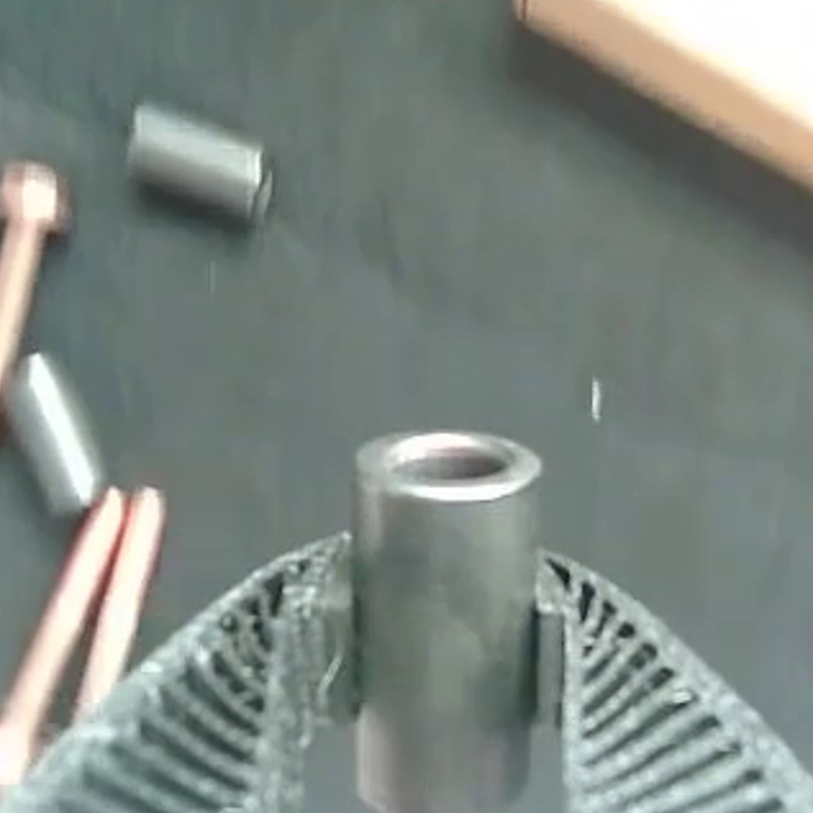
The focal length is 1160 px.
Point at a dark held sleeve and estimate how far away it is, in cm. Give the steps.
Location: (447, 621)
Endpoints: (356, 628), (533, 630)
Size in pixels = sqrt((533 - 356)^2 + (630 - 628)^2) = 177 px
Actual size: about 1.9 cm
Depth = focal length * actual size / size in pixels = 1160 * 1.9 / 177 = 12.5 cm
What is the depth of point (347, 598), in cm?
12.5
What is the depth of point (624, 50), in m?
0.289
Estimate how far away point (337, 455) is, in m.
0.314
